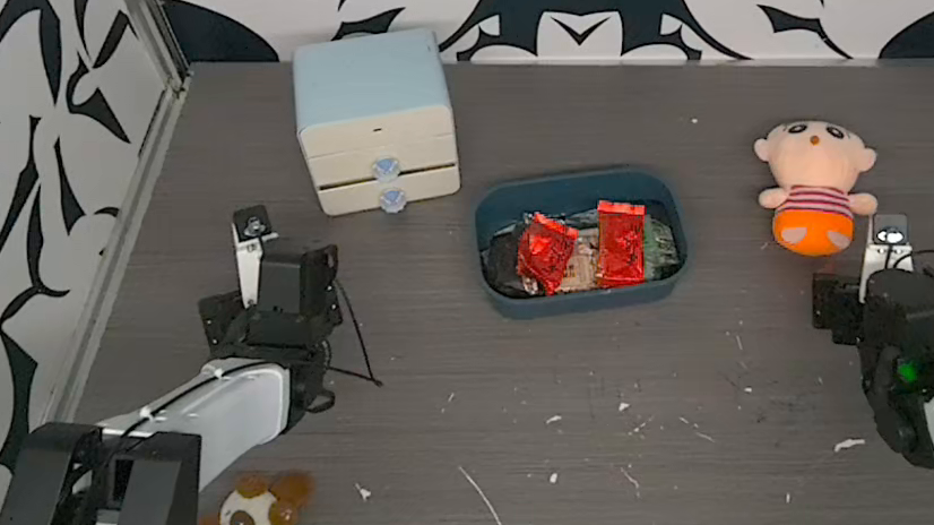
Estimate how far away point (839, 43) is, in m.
1.25
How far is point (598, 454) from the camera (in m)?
0.88
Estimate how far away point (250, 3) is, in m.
1.17
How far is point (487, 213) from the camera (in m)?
1.00
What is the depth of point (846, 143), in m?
1.03
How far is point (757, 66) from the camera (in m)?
1.24
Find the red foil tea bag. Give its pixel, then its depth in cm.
(546, 248), 94.6 cm
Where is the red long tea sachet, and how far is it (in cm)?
(621, 227), 99.3 cm
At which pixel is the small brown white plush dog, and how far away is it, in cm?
(254, 523), 80.2 cm
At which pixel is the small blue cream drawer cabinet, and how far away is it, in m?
(373, 119), 0.967 m
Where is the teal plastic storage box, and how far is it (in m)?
(502, 201), 1.012 m
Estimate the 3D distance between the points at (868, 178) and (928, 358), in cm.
35.4
